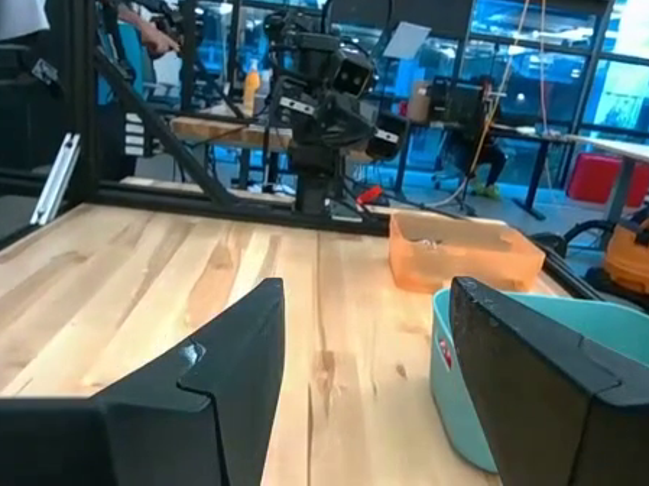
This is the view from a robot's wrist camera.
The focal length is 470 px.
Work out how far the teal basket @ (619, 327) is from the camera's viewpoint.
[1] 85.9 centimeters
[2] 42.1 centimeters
[2]

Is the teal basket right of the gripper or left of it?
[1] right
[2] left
[1]

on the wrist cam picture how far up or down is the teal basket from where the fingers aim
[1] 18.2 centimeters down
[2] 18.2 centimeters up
[1]

